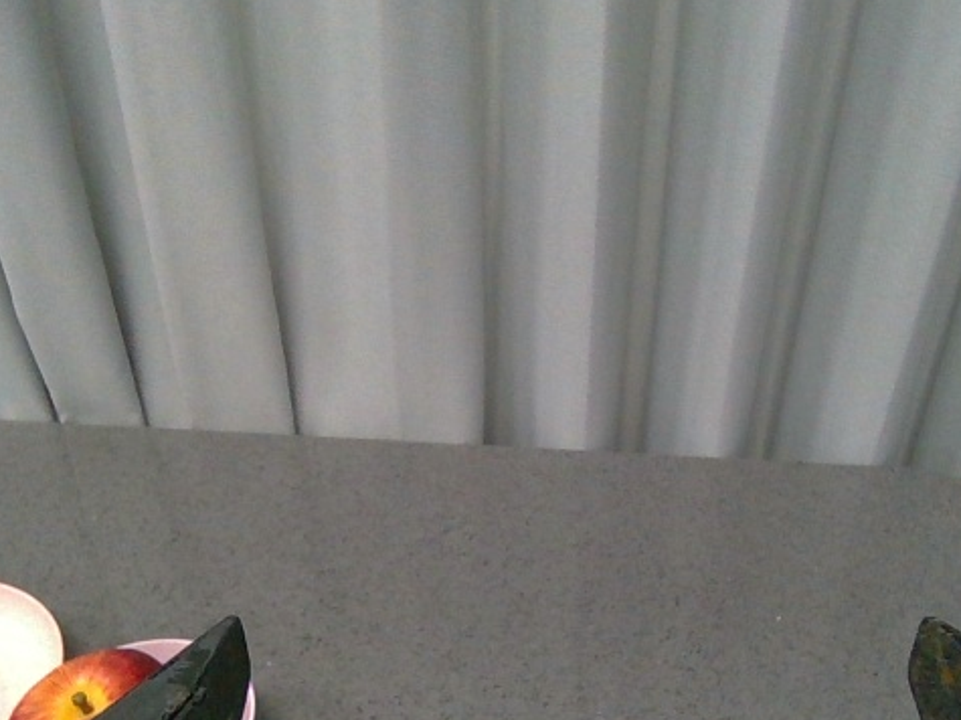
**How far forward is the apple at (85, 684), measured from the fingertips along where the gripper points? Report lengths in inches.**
6.5 inches forward.

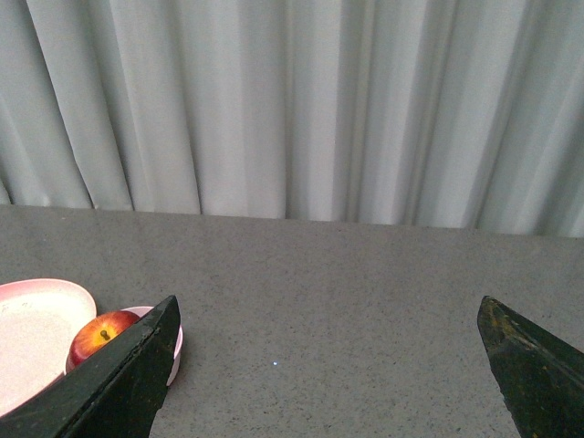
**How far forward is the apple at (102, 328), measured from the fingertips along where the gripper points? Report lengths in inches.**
6.4 inches forward.

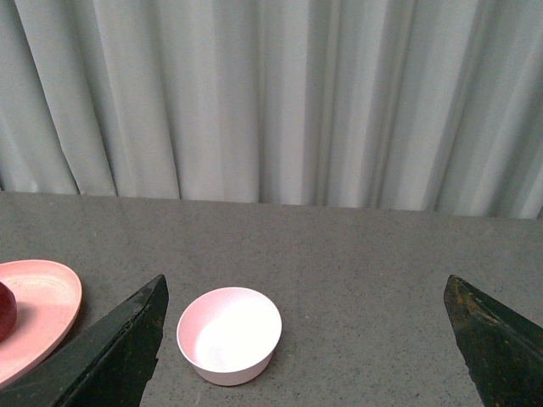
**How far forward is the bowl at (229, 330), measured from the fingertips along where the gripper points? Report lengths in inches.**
9.0 inches forward.

